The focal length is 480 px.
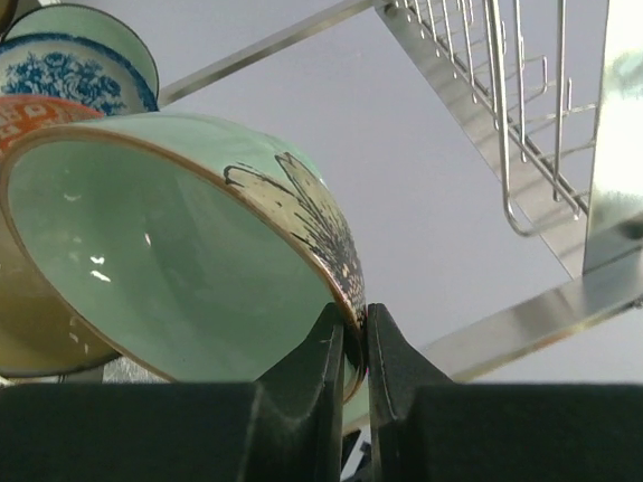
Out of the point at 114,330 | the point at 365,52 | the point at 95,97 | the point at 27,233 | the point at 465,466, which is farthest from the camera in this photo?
the point at 365,52

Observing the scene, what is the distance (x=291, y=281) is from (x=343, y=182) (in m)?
0.519

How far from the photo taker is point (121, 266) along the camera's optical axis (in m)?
0.188

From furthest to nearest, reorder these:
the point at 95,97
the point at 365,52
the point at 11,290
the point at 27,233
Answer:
the point at 365,52, the point at 95,97, the point at 11,290, the point at 27,233

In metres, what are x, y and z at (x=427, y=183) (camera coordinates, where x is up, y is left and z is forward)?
(0.082, -0.154, 0.682)

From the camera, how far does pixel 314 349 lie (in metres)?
0.101

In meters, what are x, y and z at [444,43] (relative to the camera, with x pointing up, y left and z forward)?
(0.157, -0.098, 0.375)

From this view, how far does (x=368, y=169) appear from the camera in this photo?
685mm

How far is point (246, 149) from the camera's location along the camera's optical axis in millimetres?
126

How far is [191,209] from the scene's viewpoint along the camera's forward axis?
18.4cm

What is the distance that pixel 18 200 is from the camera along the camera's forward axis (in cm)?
15.5

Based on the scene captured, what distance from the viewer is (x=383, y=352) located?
0.097 m

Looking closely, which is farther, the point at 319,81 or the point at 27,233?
the point at 319,81

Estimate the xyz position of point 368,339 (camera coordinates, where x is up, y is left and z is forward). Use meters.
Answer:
(-0.023, -0.011, 0.113)

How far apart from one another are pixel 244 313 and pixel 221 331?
0.039 feet

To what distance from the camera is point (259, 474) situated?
3.6 cm

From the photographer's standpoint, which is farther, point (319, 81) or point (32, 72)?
point (319, 81)

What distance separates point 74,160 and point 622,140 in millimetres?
177

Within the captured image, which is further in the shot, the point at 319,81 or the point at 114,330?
the point at 319,81

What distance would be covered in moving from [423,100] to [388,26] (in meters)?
0.252

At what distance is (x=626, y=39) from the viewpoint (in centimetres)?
12.9

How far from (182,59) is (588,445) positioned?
2.400 feet

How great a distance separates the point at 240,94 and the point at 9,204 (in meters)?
0.564
